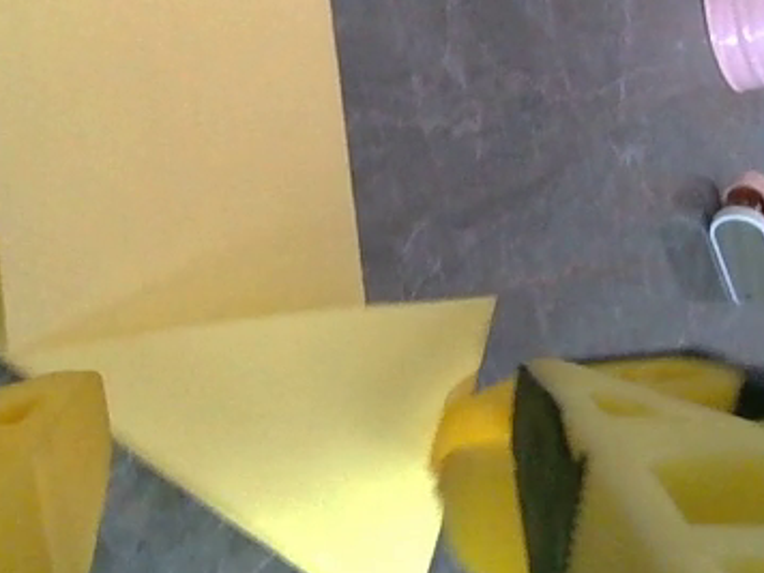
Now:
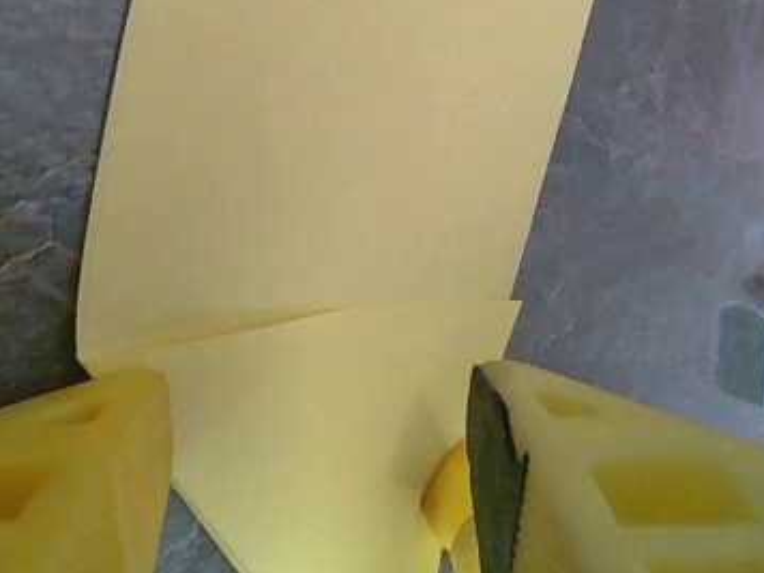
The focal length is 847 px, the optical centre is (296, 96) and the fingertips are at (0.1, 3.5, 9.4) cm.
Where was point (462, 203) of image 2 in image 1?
[281, 197]
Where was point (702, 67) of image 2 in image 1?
[499, 39]
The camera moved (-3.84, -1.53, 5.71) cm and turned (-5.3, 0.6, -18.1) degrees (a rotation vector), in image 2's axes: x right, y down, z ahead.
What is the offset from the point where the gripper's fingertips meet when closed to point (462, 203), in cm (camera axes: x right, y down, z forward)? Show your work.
Match in image 1: (281, 197)
Lens distortion: small
Without the rotation = (281, 197) rotated by (5.3, -0.6, 18.1) degrees = (254, 109)
Shift in x = 254 - 462 = -208 px
Pixels from centre = 254 - 296 = -42 px
Depth = (focal length * move right - pixels from centre * move ahead) / shift = (847 * (-3.84) - (-42) * 5.71) / (-208) = (-3252.48 - (-239.82)) / (-208) = -3012.66 / (-208) = 14.5 cm
Right of the camera = (x - centre x) * depth / focal length = (462 - 296) * 14.5 / 847 = 2.8 cm
Down from the camera = (y - centre y) * depth / focal length = (203 - 96) * 14.5 / 847 = 1.8 cm
Offset = (right, down, depth) - fingertips = (2.8, 1.8, 14.5) - (0.1, 3.5, 9.4) = (2.7, -1.7, 5.1) cm
Would closing now pinch that exact spot? no
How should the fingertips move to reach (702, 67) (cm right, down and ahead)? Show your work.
Match in image 1: (499, 39)
Lens distortion: small
Without the rotation = (499, 39) rotated by (5.3, -0.6, 18.1) degrees = (511, 26)
Shift in x = 511 - 702 = -191 px
Pixels from centre = 511 - 296 = 215 px
Depth = (focal length * move right - pixels from centre * move ahead) / shift = (847 * (-3.84) - 215 * 5.71) / (-191) = (-3252.48 - 1227.65) / (-191) = -4480.13 / (-191) = 23.5 cm
Right of the camera = (x - centre x) * depth / focal length = (702 - 296) * 23.5 / 847 = 11.3 cm
Down from the camera = (y - centre y) * depth / focal length = (67 - 96) * 23.5 / 847 = -0.8 cm
Offset = (right, down, depth) - fingertips = (11.3, -0.8, 23.5) - (0.1, 3.5, 9.4) = (11.2, -4.3, 14.1) cm
Would closing now pinch that exact spot? no
